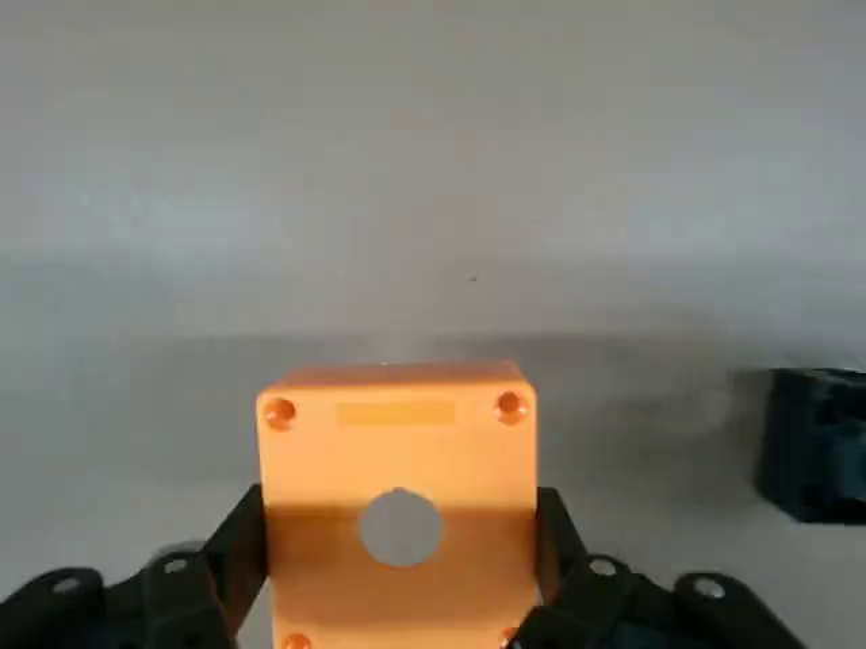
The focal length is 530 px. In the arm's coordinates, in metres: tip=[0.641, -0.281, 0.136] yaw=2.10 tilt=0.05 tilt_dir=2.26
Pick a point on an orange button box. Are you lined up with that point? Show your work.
Orange button box: at (398, 446)
Where the gripper would land: (412, 395)
Gap right in the picture ≈ -0.001 m
Gap up in the picture ≈ 0.025 m, after correcting for the viewing angle (in raw pixels, the point is below the landing spot)
Picture right, in the arm's axes = (cos(yaw), sin(yaw)) = (cos(2.10), sin(2.10)) = (-0.505, 0.863)
Picture up, in the arm's axes = (-sin(yaw), cos(yaw)) = (-0.863, -0.505)
Move = gap right × picture right + gap up × picture up = -0.001 × (-0.505, 0.863) + 0.025 × (-0.863, -0.505) = (-0.021, -0.013) m
Target = tip + move = (0.641, -0.281) + (-0.021, -0.013) = (0.620, -0.294) m
Distance to move = √((-0.021)² + (-0.013)²) = 0.025 m
Lined up (within 0.02 m)? 0.025 ≥ 0.02, so no
